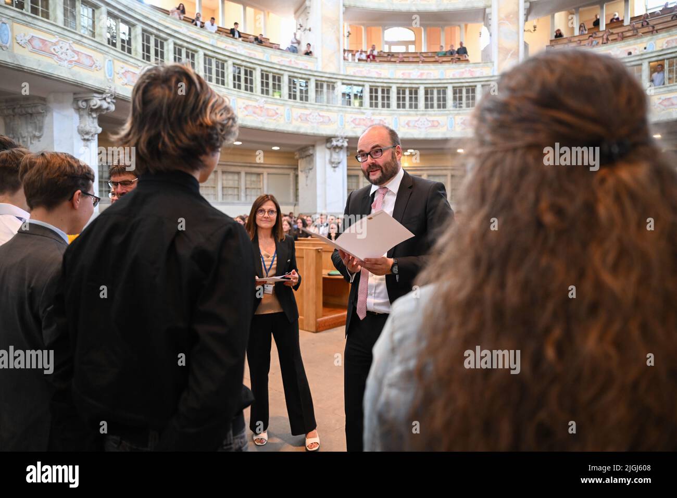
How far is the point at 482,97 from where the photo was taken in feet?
2.62

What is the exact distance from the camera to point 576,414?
0.67 meters

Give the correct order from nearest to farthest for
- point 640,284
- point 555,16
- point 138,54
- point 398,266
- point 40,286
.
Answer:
point 640,284 → point 40,286 → point 398,266 → point 138,54 → point 555,16

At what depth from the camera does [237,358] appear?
1.20 metres

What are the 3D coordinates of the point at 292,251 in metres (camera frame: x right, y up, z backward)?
(-0.43, -0.02, -3.97)

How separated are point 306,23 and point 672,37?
14.1 meters

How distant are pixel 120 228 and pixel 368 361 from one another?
1.69 meters

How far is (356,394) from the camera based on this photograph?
99.4 inches

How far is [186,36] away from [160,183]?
15149mm

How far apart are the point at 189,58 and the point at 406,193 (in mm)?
14550

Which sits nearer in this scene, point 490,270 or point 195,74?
point 490,270

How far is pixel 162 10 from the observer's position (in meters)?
14.0

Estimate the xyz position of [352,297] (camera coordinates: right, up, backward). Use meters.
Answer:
(0.09, -0.31, -2.74)

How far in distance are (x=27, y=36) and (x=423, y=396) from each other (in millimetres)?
11579

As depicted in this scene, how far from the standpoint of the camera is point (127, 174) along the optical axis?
296 cm

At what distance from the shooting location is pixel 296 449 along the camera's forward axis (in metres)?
3.24

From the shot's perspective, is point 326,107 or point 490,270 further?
point 326,107

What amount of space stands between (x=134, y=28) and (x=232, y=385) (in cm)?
1420

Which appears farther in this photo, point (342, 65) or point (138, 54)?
point (342, 65)

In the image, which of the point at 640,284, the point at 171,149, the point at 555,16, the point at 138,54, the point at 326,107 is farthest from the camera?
the point at 555,16

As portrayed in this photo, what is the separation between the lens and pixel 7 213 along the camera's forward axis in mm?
2400

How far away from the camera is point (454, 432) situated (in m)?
0.71

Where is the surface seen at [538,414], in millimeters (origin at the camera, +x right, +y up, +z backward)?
(313, -259, -673)
